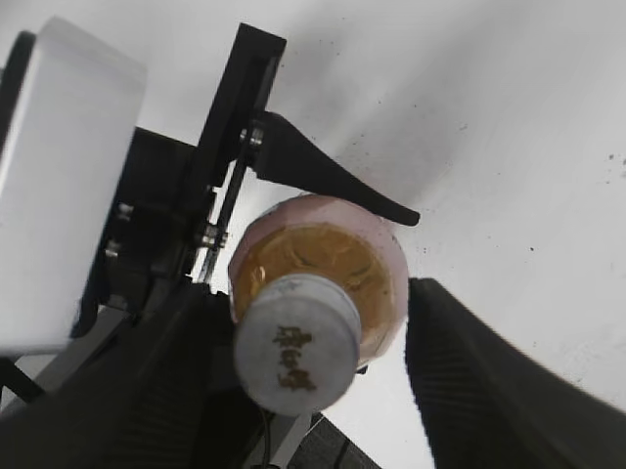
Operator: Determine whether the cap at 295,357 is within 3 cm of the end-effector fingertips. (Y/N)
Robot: Y
